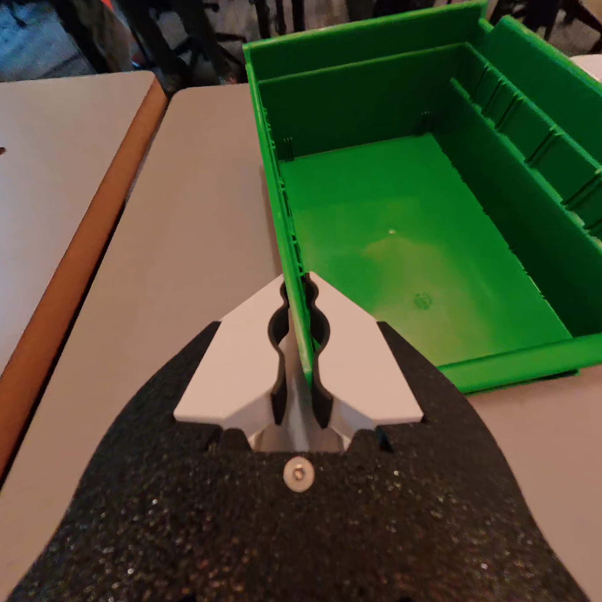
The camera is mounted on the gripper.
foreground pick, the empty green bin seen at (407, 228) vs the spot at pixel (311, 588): spot at pixel (311, 588)
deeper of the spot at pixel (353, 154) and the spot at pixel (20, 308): spot at pixel (353, 154)
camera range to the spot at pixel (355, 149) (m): 0.295
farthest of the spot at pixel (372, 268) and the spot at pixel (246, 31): spot at pixel (246, 31)
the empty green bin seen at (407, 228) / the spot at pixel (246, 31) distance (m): 2.833
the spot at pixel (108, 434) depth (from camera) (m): 0.060
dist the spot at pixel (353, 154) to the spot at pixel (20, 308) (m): 0.352
